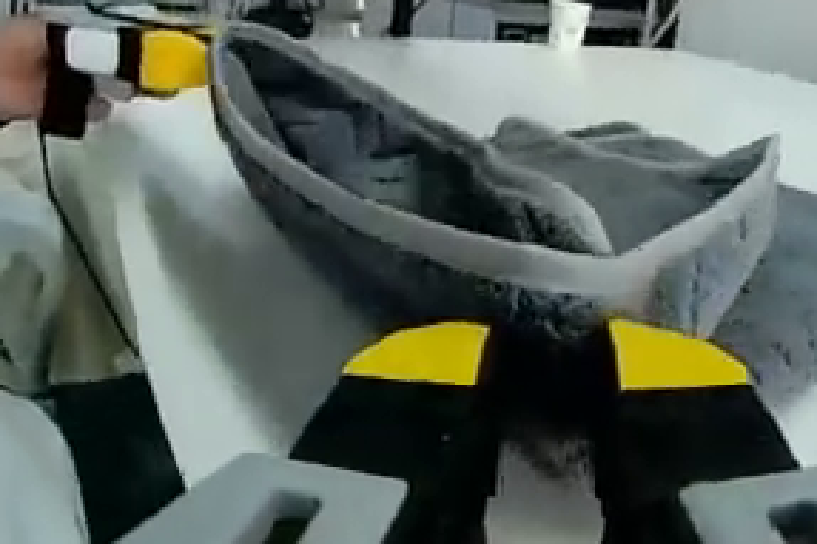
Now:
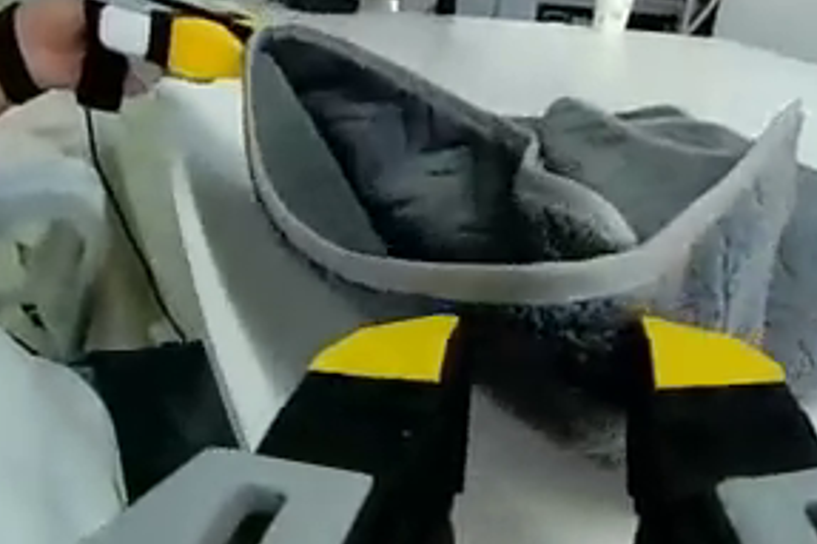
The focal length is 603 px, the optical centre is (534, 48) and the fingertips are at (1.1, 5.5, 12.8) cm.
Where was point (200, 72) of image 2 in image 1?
[167, 86]
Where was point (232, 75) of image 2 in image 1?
[198, 84]
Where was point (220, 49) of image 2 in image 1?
[188, 59]
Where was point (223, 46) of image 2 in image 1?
[191, 55]
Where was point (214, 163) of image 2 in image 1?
[173, 188]
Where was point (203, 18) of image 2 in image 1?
[169, 31]
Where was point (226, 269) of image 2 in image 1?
[186, 295]
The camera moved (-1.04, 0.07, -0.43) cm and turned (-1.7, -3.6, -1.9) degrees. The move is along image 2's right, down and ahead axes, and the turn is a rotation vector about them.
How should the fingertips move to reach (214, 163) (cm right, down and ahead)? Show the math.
Same point in image 1: (173, 188)
Lens distortion: too large to triangulate
Estimated depth ≈ 26.3 cm
Right of the camera ≈ -15.7 cm
Down from the camera ≈ 5.7 cm
Offset = (right, down, depth) - fingertips = (-15.7, 5.7, 26.3) - (1.1, 5.5, 12.8) = (-16.8, 0.2, 13.5) cm
Would the fingertips close on that exact spot? no
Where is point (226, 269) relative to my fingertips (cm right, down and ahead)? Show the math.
Same point in image 1: (186, 295)
Lens distortion: too large to triangulate
Estimated depth ≈ 18.5 cm
Right of the camera ≈ -11.0 cm
Down from the camera ≈ 7.9 cm
Offset = (right, down, depth) - fingertips = (-11.0, 7.9, 18.5) - (1.1, 5.5, 12.8) = (-12.1, 2.4, 5.7) cm
Would the fingertips close on that exact spot? no
